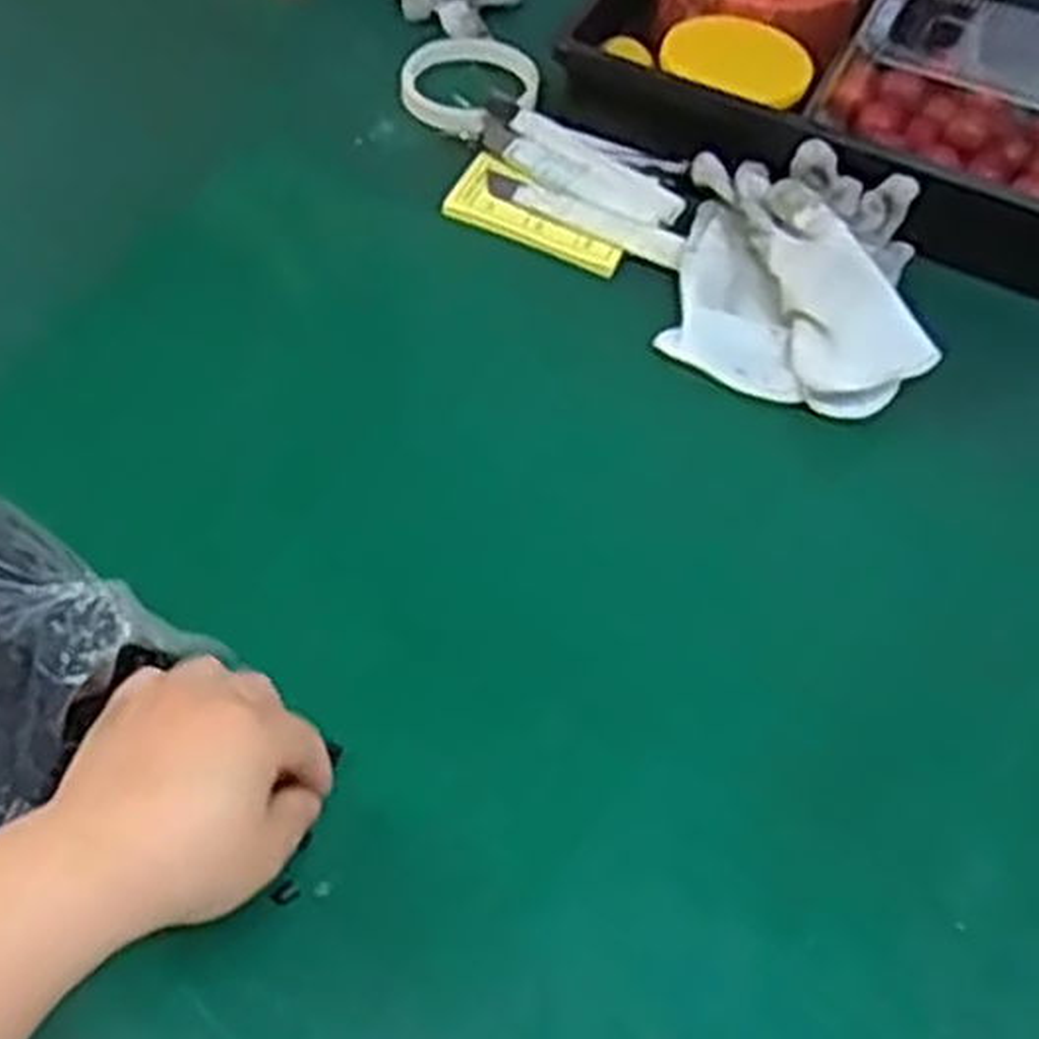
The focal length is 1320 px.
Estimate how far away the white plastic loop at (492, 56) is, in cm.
84.4
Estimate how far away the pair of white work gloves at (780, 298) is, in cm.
72.3
